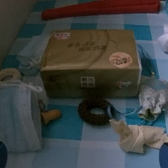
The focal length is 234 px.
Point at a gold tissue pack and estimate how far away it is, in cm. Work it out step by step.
Pixel: (91, 62)
Edge pixels: (40, 63), (140, 63)
Apparent size = 140 - 40 = 100 px
Physical size: about 13.5 cm
Distance = focal length * physical size / apparent size = 234 * 13.5 / 100 = 31.6 cm
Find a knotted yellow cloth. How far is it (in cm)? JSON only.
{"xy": [138, 135], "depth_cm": 27.3}
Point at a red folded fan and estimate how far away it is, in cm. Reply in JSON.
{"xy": [102, 9], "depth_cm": 51.8}
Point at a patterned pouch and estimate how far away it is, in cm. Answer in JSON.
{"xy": [154, 97], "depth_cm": 31.2}
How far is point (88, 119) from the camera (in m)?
0.310
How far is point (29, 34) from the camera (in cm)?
48.6
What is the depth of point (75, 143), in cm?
29.7
